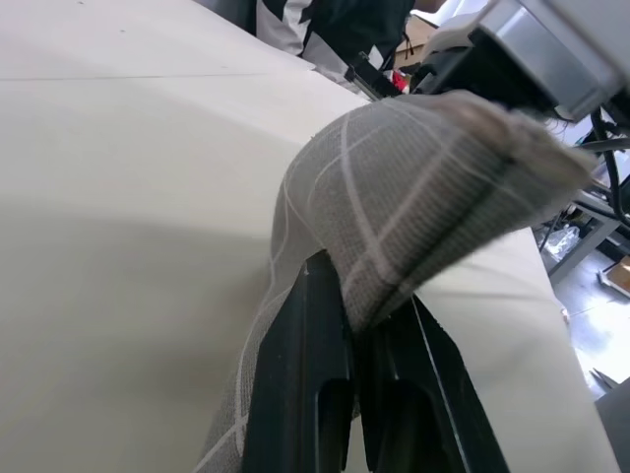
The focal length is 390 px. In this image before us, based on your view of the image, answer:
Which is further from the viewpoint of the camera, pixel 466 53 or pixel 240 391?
pixel 466 53

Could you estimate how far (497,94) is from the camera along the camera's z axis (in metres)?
0.169

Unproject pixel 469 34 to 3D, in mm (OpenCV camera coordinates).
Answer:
(70, -90, 171)

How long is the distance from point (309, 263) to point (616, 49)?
0.152m

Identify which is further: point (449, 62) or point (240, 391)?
point (449, 62)

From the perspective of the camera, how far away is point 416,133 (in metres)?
0.067

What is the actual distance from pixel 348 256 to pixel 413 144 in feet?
0.073

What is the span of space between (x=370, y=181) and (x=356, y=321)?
0.025 metres

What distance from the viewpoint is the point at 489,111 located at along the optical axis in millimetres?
67

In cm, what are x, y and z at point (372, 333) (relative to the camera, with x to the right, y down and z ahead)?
(1.0, 1.5, 6.2)

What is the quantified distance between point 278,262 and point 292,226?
0.018 metres

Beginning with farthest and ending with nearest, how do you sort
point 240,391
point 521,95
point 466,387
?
1. point 521,95
2. point 240,391
3. point 466,387

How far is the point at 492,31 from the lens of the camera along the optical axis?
155 mm

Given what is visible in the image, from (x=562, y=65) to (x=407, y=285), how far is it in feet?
0.456

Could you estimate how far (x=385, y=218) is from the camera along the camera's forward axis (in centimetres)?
6.5

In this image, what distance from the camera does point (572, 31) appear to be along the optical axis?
14.2cm

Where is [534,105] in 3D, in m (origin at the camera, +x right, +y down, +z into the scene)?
(0.096, -0.056, 0.164)

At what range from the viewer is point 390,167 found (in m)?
0.068

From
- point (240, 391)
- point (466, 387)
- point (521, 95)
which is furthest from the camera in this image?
point (521, 95)

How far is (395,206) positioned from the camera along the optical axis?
0.209 ft

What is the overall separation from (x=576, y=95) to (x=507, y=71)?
2.8 cm

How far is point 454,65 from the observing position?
17.7 centimetres
